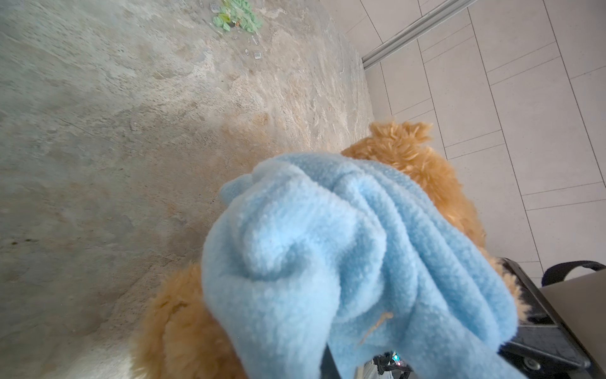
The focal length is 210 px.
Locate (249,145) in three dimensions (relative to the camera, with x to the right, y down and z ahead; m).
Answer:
(-0.052, -0.064, 0.260)

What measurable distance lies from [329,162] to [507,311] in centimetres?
8.2

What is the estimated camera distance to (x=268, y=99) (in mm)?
306

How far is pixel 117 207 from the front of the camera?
0.151 metres

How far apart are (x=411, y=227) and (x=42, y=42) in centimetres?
24.1

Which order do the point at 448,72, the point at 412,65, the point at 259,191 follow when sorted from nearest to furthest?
the point at 259,191 → the point at 448,72 → the point at 412,65

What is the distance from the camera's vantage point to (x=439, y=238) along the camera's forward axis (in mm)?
80

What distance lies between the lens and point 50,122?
134 mm

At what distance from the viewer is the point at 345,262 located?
2.76 inches

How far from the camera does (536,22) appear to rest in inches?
21.55

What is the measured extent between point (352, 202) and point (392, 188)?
22 millimetres

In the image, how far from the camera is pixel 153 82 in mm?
187

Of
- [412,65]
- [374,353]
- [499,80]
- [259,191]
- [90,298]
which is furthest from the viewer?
[412,65]

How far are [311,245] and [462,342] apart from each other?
0.058 metres

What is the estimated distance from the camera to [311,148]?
370mm

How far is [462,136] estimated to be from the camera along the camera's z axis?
64.0 centimetres

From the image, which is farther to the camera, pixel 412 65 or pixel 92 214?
pixel 412 65

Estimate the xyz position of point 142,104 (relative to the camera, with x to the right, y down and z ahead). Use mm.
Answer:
(-125, -76, 177)

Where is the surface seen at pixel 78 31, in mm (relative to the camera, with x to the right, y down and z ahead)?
(-155, -116, 153)

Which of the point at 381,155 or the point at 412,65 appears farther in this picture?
the point at 412,65

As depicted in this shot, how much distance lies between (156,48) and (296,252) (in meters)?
0.234

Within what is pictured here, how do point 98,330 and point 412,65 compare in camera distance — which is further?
point 412,65

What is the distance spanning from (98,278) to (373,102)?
88.7 centimetres
